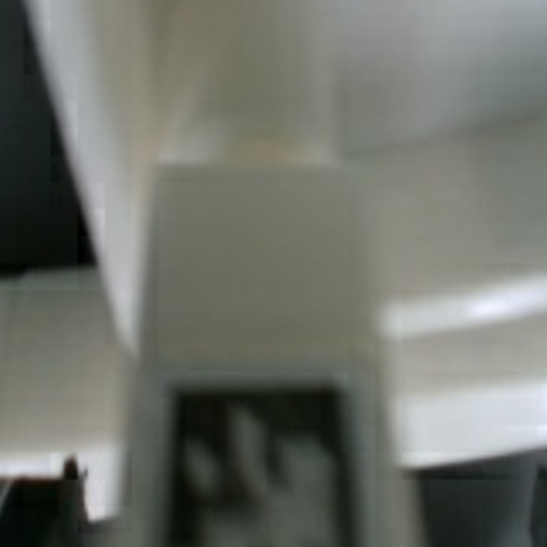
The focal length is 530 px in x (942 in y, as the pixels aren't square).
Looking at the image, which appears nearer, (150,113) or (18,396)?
(150,113)

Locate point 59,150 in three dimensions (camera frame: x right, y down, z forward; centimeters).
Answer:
(-4.9, -1.6, 12.3)

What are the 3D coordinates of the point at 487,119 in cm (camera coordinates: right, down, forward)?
(5.1, -2.0, 12.6)

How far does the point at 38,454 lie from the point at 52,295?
2.4 cm

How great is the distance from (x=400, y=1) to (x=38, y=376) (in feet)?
0.313

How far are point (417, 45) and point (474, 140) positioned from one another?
0.025m

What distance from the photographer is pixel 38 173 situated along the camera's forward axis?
0.125 metres

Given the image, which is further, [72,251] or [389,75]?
[72,251]

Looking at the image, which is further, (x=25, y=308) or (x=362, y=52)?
(x=25, y=308)

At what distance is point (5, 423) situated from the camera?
0.125 m

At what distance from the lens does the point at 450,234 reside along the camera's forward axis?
0.427 ft

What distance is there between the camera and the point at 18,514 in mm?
78

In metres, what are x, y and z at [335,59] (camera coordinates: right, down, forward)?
(0.014, -0.026, 0.114)

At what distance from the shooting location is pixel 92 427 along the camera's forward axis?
12.4 centimetres

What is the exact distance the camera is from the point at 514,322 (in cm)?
12.4

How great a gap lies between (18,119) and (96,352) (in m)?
0.035

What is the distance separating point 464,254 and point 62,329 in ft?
0.322

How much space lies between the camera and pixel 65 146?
0.122 metres

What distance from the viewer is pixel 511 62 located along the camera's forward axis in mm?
118

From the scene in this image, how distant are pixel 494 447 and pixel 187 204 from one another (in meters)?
0.105

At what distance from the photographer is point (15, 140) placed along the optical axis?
120 mm
